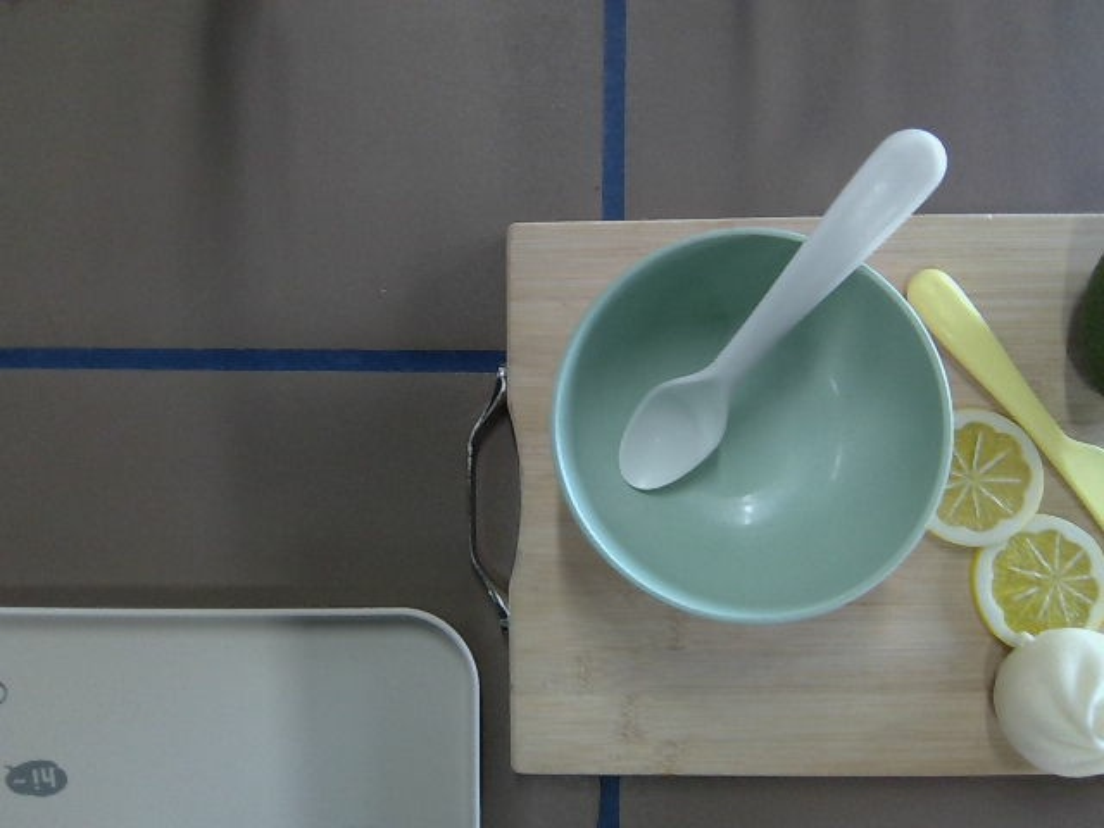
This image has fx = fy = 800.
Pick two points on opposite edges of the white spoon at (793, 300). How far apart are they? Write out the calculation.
True size ≈ 16.0 cm
Opposite edges: (626, 480), (940, 143)
Size in pixels = √((940 − 626)² + (480 − 143)²) = 461 px
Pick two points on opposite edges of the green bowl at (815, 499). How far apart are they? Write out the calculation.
True size ≈ 13.6 cm
Opposite edges: (570, 344), (931, 511)
Size in pixels = √((931 − 570)² + (511 − 344)²) = 398 px
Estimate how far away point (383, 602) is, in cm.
36.2
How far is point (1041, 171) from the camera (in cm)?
35.9
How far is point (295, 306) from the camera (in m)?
0.369
